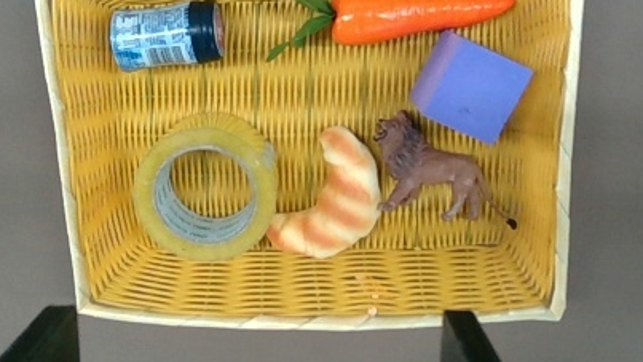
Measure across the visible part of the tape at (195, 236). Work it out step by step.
True span ~ 10.6 cm
Edge pixels: (134, 187), (275, 187)
Span in pixels = 275 - 134 = 141 px
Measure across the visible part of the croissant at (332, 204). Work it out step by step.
True span ~ 10.2 cm
Edge pixels: (305, 254), (365, 147)
Span in pixels = sqrt((365 - 305)**2 + (254 - 147)**2) = 123 px
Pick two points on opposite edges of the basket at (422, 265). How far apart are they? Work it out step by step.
True span ~ 37.9 cm
Edge pixels: (58, 152), (571, 126)
Span in pixels = sqrt((571 - 58)**2 + (152 - 126)**2) = 514 px
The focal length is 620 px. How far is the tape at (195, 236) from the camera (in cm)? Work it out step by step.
Distance from the camera = focal length * true span / span in pixels = 620 * 10.6 / 141 = 46.6 cm
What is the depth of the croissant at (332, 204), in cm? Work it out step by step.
Distance from the camera = focal length * true span / span in pixels = 620 * 10.2 / 123 = 51.4 cm
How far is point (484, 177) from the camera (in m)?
0.498
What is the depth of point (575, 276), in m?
0.538
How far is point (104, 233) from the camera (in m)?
0.510
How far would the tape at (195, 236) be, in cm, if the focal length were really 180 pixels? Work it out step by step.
Distance from the camera = focal length * true span / span in pixels = 180 * 10.6 / 141 = 13.5 cm
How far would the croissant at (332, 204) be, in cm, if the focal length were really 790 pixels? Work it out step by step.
Distance from the camera = focal length * true span / span in pixels = 790 * 10.2 / 123 = 65.5 cm
